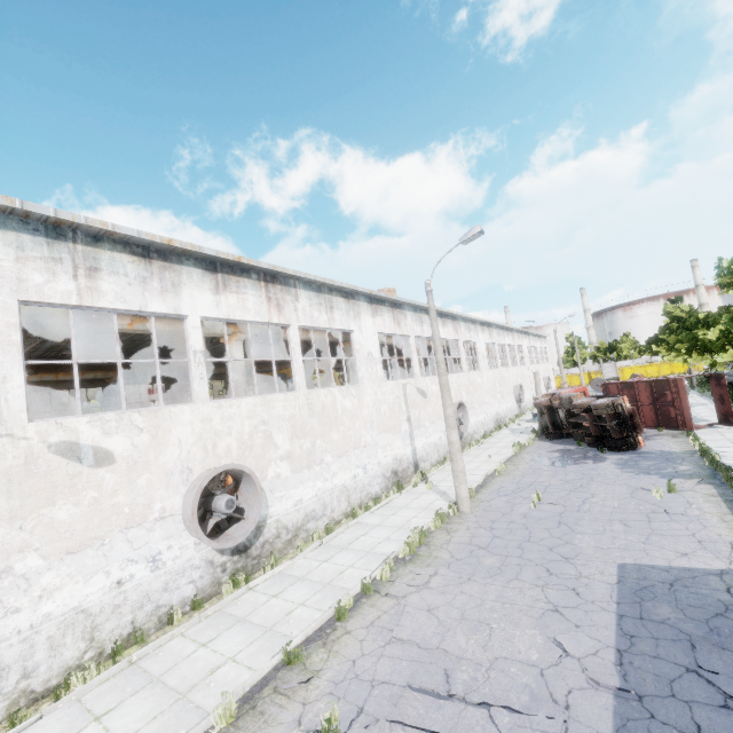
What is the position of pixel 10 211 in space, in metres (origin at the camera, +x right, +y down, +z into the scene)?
(-7.57, -3.30, 7.80)

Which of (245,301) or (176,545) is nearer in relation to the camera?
(176,545)

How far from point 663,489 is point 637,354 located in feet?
243

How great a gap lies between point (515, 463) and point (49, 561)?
1921 centimetres

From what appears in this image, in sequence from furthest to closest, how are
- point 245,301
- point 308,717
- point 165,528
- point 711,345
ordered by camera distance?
point 711,345 → point 245,301 → point 165,528 → point 308,717

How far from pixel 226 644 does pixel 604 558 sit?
9.18m

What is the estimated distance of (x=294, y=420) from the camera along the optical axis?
1357 cm

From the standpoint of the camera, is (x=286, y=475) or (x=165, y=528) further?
(x=286, y=475)

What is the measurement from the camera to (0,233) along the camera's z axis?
7758mm

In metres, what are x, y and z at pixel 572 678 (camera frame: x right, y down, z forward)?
(3.27, 4.97, 5.83)

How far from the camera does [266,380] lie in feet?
86.2

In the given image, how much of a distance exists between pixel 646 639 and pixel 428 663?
3811mm

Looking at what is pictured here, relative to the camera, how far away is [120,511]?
8688 millimetres

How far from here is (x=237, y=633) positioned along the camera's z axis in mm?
8320

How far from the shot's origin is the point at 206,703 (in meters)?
6.43

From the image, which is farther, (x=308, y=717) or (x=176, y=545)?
(x=176, y=545)

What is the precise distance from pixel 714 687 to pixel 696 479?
35.0ft

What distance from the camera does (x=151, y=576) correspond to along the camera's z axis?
8984mm

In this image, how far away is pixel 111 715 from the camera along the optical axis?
6492 mm

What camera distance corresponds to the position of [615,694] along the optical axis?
214 inches

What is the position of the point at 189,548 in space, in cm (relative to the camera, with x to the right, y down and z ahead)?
(-474, 486, 981)

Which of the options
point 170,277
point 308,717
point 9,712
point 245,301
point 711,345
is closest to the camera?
point 308,717

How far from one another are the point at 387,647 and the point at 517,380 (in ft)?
126
